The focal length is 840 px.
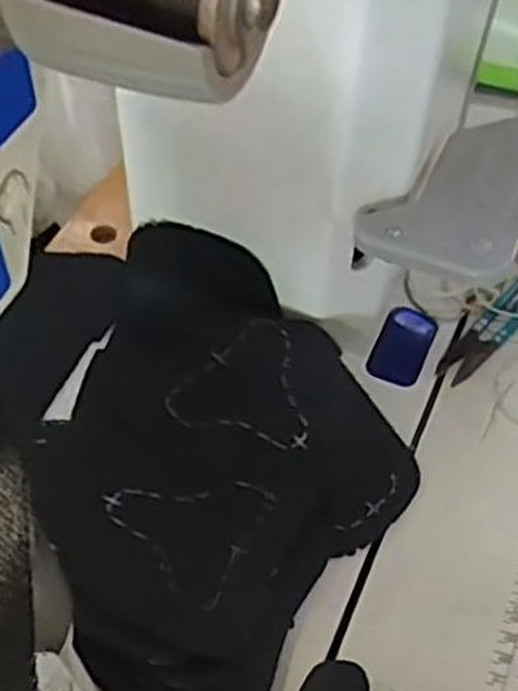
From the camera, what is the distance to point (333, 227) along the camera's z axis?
0.393 meters

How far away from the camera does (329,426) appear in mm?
410

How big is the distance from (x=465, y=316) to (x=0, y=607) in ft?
1.172

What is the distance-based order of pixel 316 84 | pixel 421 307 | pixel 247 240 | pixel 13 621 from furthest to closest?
1. pixel 421 307
2. pixel 247 240
3. pixel 316 84
4. pixel 13 621

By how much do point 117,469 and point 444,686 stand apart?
0.173 metres

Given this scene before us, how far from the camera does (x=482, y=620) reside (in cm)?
35.0

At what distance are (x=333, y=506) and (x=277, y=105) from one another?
17.4 centimetres

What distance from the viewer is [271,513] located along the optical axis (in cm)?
37.0

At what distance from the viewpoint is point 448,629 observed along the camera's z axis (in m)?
0.349

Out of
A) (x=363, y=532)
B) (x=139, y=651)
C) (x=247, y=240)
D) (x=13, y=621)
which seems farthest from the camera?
(x=247, y=240)

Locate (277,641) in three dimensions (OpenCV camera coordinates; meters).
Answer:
(0.007, 0.121, 0.331)

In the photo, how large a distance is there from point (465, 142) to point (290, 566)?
223 mm

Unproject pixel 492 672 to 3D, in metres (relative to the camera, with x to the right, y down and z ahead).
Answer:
(0.099, 0.139, 0.333)

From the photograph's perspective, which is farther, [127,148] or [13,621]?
[127,148]

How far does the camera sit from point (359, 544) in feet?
1.245

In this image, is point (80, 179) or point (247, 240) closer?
point (247, 240)

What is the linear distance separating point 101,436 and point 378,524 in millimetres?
136

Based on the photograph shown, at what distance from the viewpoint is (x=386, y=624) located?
1.154 ft

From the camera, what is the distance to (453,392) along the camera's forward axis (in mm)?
439

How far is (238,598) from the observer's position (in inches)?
13.23

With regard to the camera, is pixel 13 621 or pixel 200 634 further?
pixel 200 634

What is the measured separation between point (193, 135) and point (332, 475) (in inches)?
6.41

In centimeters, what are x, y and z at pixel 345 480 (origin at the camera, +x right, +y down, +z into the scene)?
(4.1, 6.5, 39.5)
